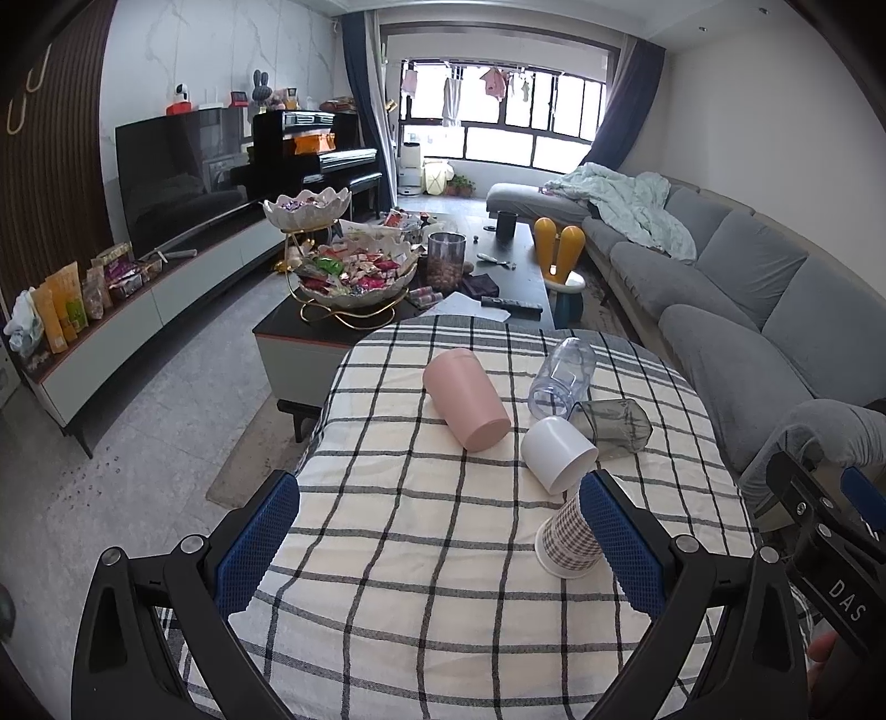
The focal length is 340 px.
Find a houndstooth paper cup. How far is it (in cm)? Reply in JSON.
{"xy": [567, 548], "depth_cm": 25.0}
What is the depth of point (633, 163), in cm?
245.2
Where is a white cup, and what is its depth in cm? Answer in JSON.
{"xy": [555, 451], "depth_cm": 31.8}
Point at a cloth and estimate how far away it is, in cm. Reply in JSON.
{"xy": [629, 203], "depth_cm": 191.2}
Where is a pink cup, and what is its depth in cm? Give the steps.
Pixel: (459, 388)
Edge pixels: (439, 354), (492, 444)
Span in the image = √((492 - 439)² + (444 - 354)²) = 104 px
Real span ≈ 12.1 cm
Depth = focal length · real span / span in the image = 340 · 12.1 / 104 = 39.6 cm
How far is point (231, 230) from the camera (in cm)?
156.0
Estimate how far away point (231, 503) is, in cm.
78.1
